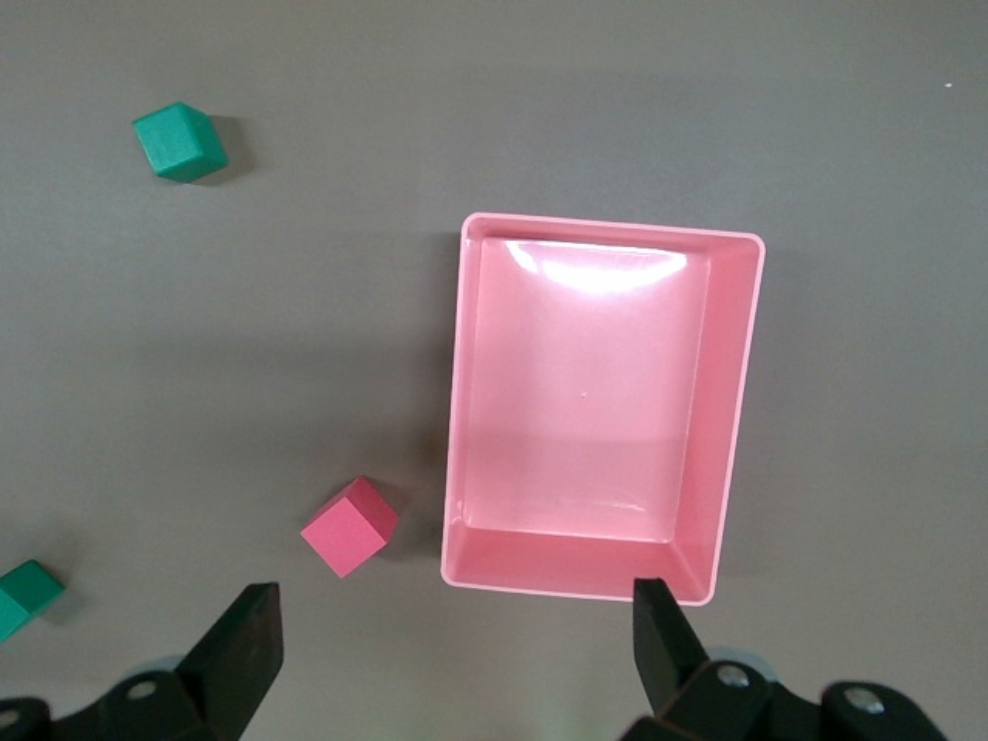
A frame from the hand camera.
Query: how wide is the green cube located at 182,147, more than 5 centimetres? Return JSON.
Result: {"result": true}
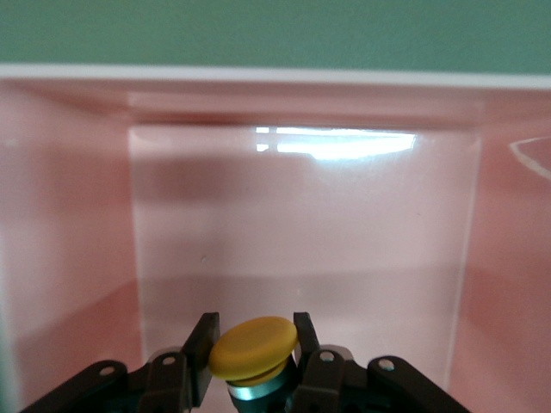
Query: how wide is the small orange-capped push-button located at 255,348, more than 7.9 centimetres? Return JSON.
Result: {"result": false}
